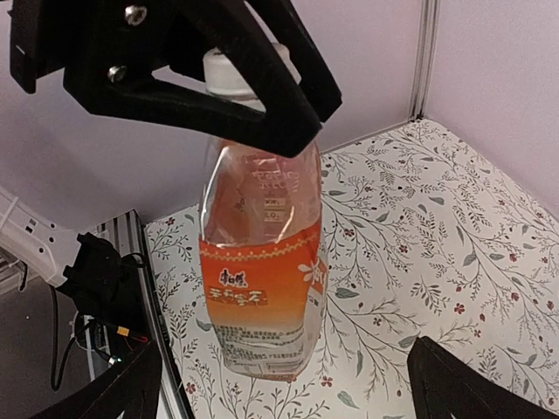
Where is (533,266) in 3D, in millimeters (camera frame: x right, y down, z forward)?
(422, 98, 367)

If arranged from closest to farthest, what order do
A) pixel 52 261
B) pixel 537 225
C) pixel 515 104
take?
pixel 52 261 < pixel 537 225 < pixel 515 104

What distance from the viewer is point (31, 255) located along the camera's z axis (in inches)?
9.85

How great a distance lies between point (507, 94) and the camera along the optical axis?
45.2 centimetres

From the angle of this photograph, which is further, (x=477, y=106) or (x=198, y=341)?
(x=477, y=106)

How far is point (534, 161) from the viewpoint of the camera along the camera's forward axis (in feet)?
1.468

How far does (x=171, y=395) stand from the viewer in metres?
0.314

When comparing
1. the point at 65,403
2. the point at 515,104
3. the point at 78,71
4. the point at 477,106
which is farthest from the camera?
the point at 477,106

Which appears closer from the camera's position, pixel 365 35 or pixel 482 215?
pixel 482 215

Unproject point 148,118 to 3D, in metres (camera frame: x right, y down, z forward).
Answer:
(-0.042, -0.028, 0.085)

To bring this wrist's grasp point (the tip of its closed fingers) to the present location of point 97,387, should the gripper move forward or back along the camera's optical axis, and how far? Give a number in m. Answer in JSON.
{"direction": "back", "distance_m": 0.034}

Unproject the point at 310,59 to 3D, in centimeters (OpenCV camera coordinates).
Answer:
(1.1, -5.5, 10.1)

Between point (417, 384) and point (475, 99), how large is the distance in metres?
0.667

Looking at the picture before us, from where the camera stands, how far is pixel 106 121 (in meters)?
0.421

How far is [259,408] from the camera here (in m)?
0.300

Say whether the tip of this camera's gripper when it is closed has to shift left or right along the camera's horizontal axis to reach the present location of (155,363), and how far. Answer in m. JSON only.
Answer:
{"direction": "left", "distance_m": 0.046}

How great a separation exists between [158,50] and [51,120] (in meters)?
0.451

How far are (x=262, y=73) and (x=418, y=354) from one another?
0.330 ft

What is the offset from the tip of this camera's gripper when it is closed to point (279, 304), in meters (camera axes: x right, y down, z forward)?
(-0.002, -0.019, 0.007)

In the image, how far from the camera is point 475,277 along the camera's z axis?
1.240ft

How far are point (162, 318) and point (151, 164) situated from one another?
27.7 centimetres

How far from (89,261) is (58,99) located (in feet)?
0.883

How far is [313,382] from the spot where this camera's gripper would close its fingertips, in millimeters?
277

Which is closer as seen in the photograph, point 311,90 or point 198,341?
point 311,90

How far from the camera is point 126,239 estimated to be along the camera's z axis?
1.641ft

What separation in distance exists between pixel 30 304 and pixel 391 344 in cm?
63.0

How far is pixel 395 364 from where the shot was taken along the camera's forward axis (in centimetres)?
31.7
